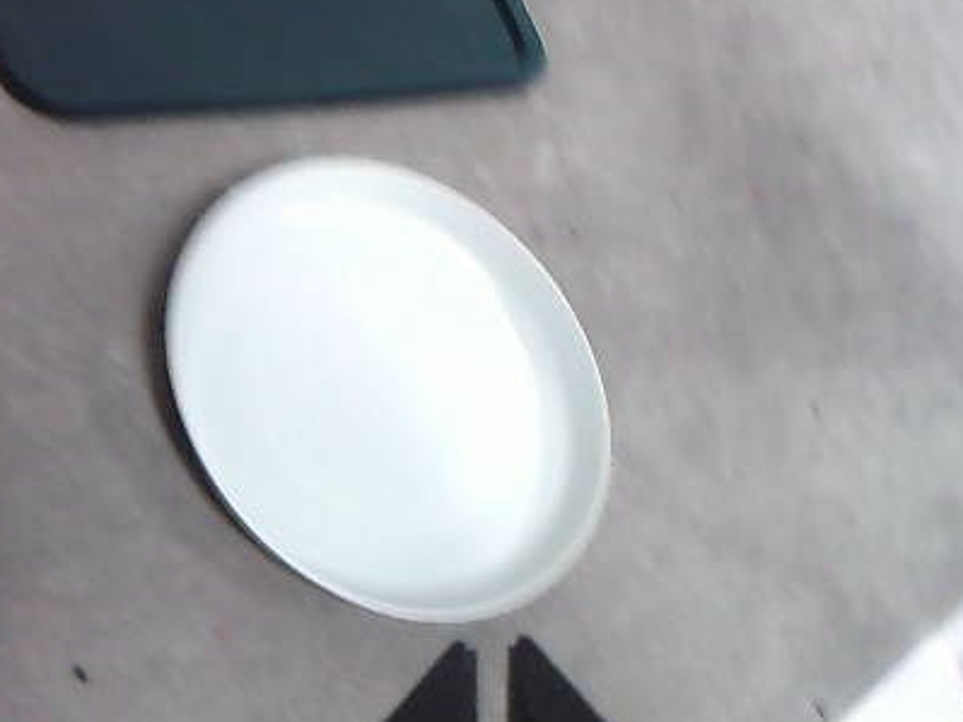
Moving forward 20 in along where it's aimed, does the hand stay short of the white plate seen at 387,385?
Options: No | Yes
No
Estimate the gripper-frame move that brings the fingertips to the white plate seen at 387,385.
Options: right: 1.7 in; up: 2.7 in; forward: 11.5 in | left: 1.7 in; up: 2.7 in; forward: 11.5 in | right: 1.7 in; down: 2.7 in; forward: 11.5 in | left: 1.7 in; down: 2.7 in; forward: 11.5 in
left: 1.7 in; down: 2.7 in; forward: 11.5 in
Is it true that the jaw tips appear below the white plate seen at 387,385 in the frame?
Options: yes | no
yes
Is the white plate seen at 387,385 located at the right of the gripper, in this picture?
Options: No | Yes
No
